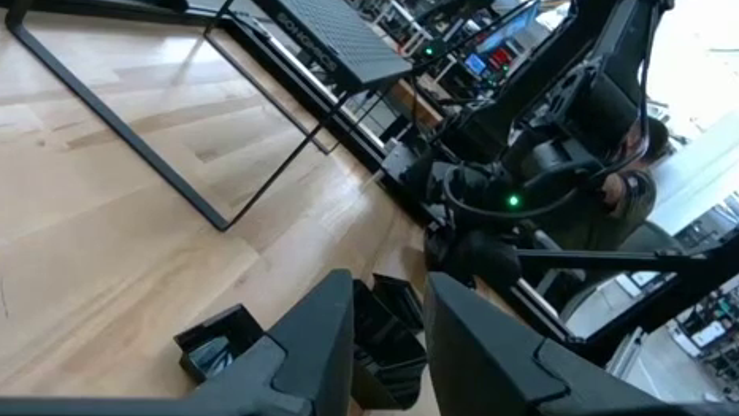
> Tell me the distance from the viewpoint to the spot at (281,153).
594 millimeters
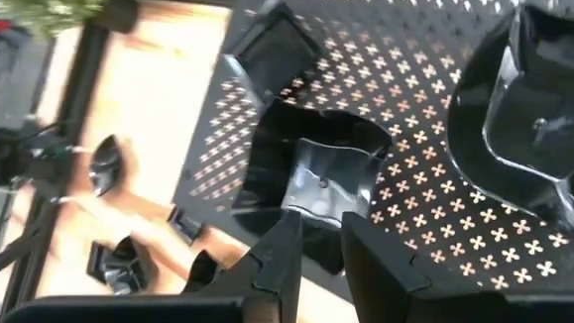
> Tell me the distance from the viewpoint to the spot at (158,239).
508 millimeters
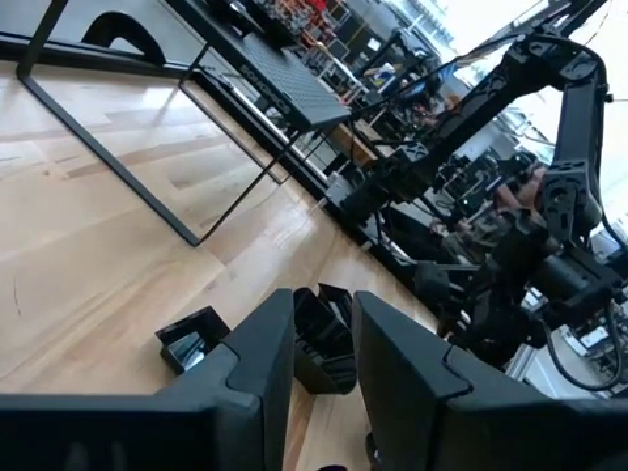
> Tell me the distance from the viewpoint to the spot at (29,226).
273 millimeters
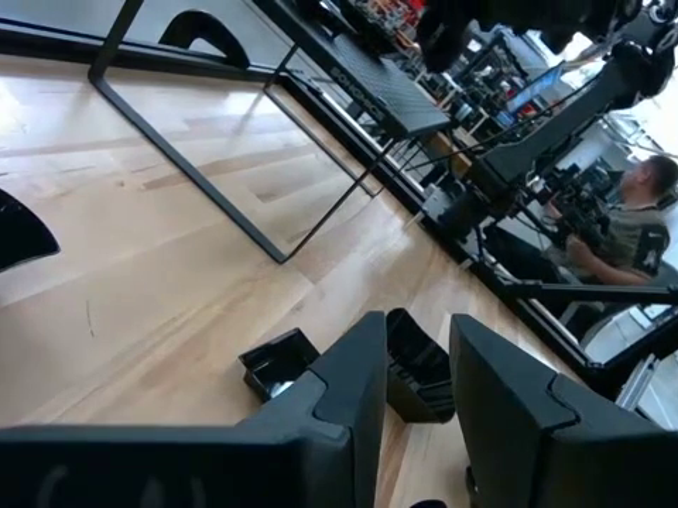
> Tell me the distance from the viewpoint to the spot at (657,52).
593 millimeters
